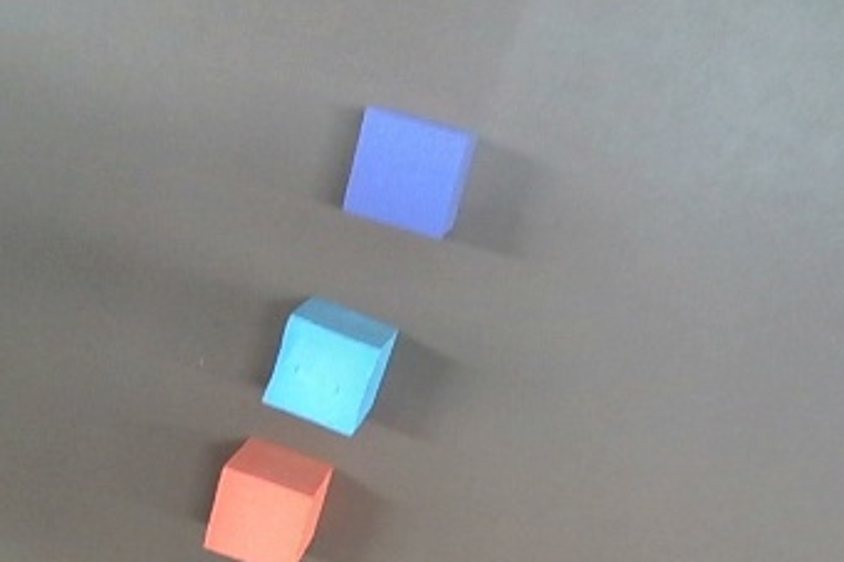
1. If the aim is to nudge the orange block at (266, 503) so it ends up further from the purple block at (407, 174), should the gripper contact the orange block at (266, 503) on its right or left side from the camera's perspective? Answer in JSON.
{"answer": "right"}
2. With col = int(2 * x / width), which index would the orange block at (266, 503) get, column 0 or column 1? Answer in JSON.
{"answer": "column 0"}
